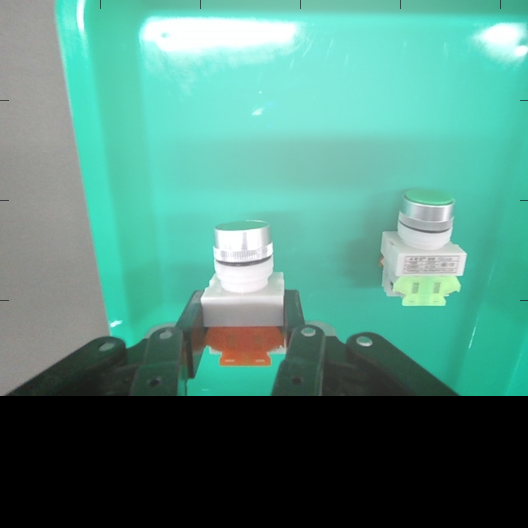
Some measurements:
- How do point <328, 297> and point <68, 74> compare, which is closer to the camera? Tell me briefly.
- Point <68, 74>.
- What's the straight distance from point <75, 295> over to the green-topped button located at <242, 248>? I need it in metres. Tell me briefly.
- Straight line: 0.151m.
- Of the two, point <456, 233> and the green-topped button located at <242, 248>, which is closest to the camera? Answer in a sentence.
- Pretty sure it's the green-topped button located at <242, 248>.
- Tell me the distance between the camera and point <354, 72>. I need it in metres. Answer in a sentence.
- I'd say 0.167m.
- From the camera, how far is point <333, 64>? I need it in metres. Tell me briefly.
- About 0.166m from the camera.
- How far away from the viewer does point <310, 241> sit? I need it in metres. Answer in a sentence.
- The camera is 0.199m from point <310, 241>.
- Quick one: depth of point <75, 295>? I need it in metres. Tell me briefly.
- 0.219m, roughly.
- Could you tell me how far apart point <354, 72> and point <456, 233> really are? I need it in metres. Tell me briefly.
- ~0.115m
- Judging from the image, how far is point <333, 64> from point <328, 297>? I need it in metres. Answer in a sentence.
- It's about 0.143m.
